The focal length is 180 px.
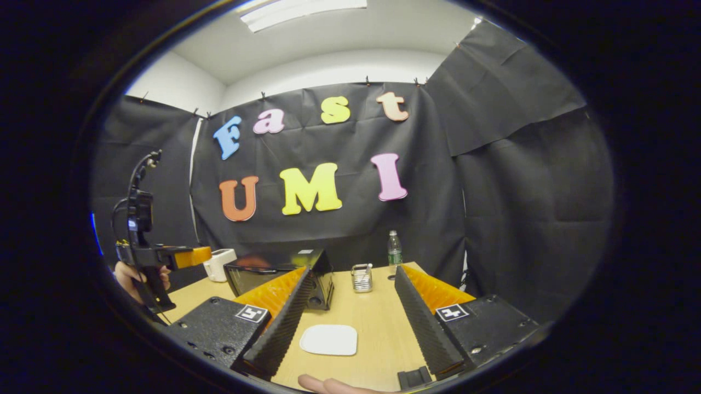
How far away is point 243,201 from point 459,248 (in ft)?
4.567

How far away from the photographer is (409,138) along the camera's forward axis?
982 millimetres

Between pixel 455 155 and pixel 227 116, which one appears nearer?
pixel 455 155

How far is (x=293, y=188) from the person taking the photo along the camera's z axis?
1034 millimetres

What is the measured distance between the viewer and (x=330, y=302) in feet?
1.665

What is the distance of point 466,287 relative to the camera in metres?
0.820

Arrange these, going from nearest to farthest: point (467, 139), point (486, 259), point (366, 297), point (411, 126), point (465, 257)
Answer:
1. point (366, 297)
2. point (486, 259)
3. point (467, 139)
4. point (465, 257)
5. point (411, 126)

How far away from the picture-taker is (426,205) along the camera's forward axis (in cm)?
94.0

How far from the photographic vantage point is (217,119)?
1.094 metres

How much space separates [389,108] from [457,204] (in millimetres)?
855

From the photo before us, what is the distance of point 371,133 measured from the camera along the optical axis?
41.08 inches

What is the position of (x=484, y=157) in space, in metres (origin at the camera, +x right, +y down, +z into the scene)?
(0.663, -0.246, 0.680)

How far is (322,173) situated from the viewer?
104.6cm

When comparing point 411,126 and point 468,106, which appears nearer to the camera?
point 468,106

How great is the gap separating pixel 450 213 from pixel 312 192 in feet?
2.684

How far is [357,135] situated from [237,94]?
1.492 metres

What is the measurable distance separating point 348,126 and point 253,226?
3.162ft

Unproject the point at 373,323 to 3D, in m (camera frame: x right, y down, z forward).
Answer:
(0.056, 0.383, 0.372)

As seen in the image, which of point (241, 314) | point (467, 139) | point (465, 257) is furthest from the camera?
point (465, 257)

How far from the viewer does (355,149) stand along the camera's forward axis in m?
1.054

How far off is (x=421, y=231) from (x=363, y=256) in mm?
365

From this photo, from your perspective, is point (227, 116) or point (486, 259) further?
point (227, 116)

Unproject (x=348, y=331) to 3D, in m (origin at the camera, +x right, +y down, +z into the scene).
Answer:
(-0.011, 0.377, 0.328)
